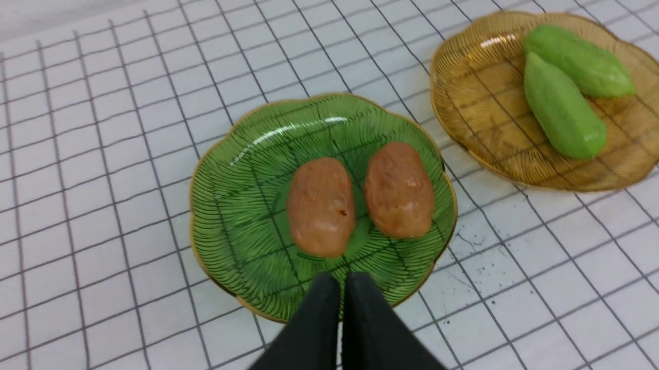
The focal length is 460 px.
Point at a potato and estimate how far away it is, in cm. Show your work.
Location: (321, 205)
Opposite edges: (314, 159), (326, 257)
Apparent span = √((326 - 314)² + (257 - 159)²) = 99 px
Real span ≈ 9.0 cm
Depth = focal length · real span / apparent span = 460 · 9.0 / 99 = 41.8 cm
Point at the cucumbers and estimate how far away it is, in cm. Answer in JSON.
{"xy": [562, 108], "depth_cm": 47.0}
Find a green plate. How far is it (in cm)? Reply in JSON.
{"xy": [231, 215], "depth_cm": 46.0}
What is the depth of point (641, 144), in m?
0.480
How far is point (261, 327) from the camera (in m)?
0.408
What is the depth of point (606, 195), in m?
0.468
